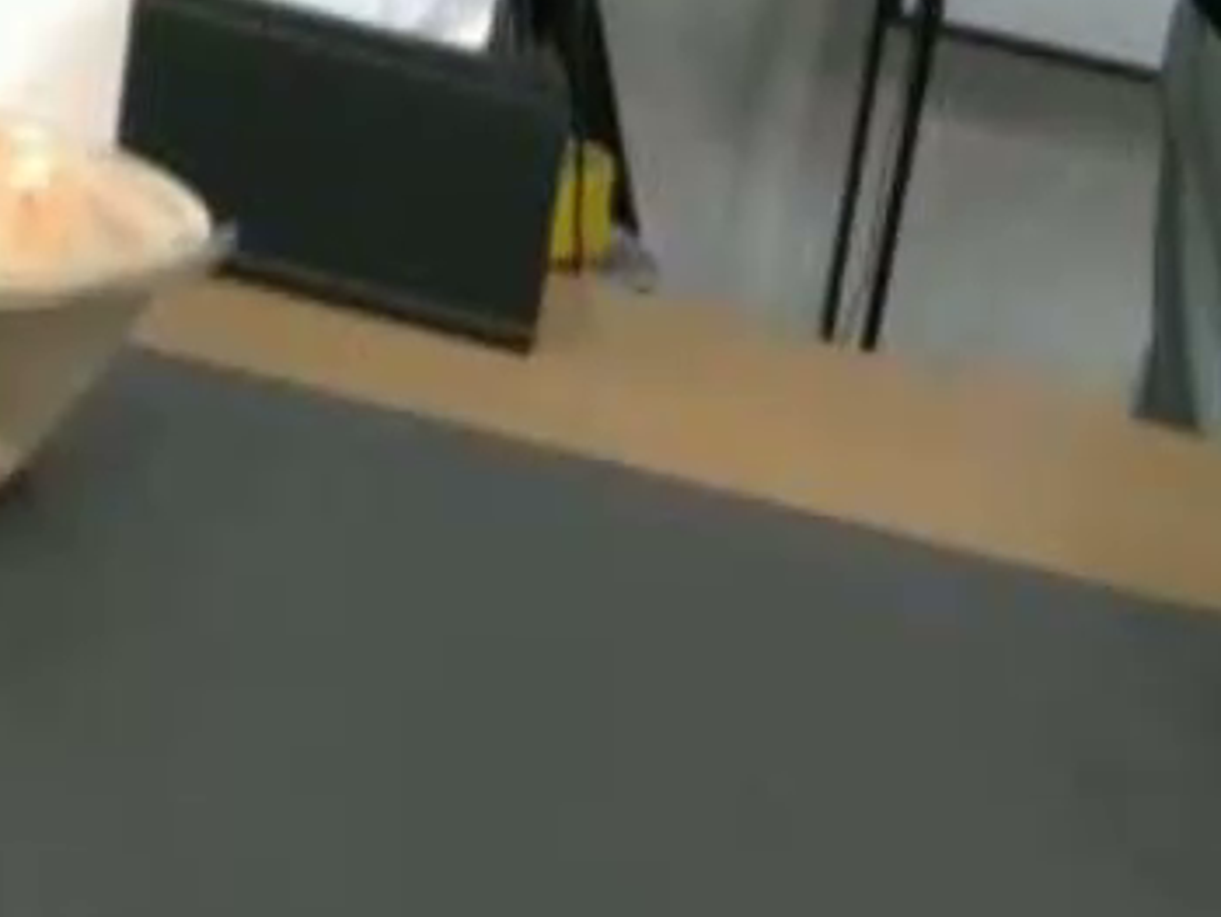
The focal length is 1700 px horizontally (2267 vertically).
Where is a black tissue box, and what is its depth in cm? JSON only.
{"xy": [381, 169], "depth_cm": 74.9}
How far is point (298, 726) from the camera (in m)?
0.431
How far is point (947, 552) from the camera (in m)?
0.649
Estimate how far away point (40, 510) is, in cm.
50.9
